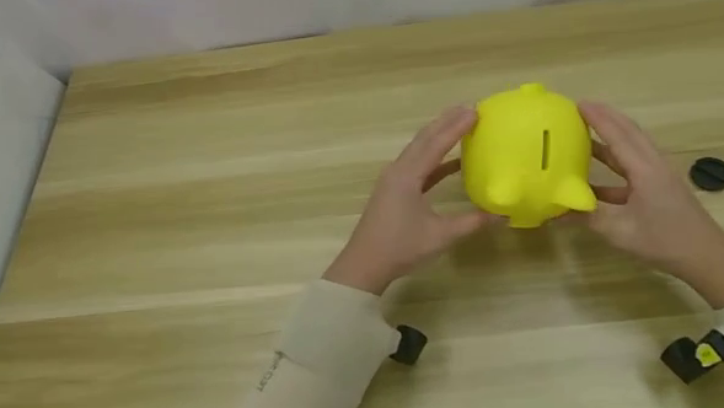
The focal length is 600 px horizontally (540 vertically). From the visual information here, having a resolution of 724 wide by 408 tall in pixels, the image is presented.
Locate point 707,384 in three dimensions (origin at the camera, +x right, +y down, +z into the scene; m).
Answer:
(0.274, 0.159, 0.472)

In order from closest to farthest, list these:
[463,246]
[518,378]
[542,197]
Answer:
[542,197], [518,378], [463,246]

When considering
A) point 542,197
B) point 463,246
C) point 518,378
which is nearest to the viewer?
point 542,197

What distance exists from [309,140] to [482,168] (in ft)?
0.790

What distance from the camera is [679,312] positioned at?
1.624 ft

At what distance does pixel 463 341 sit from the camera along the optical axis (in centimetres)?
51.7

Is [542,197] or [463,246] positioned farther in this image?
[463,246]

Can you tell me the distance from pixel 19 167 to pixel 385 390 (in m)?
0.481

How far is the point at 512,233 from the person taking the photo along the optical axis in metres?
0.552

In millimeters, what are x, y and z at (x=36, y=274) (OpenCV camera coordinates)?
(-323, 76, 652)

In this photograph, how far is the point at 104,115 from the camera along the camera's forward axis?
2.398 feet

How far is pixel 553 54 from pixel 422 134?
255 mm

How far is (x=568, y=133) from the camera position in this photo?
1.379ft

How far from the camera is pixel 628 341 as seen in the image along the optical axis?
19.45 inches

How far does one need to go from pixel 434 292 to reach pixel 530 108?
21.0 cm

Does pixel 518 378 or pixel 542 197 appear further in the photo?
pixel 518 378

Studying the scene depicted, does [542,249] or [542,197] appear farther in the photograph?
[542,249]

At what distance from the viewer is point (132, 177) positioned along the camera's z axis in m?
0.664

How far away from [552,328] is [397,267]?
0.518 ft

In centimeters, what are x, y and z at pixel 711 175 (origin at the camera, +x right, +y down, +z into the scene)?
(32.9, -2.8, 53.7)

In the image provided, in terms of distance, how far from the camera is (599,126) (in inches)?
16.43

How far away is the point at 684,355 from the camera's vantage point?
0.421 meters

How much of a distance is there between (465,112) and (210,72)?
38.5cm
